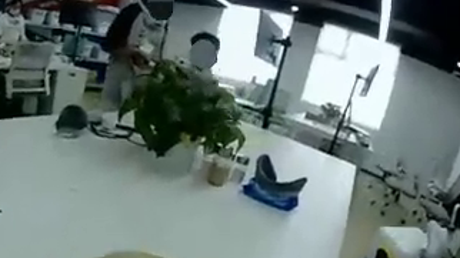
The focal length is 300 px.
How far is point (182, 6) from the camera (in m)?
6.256
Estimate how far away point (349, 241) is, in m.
2.528
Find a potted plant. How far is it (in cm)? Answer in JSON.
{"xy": [182, 109], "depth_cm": 83.1}
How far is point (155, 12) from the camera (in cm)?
159.3
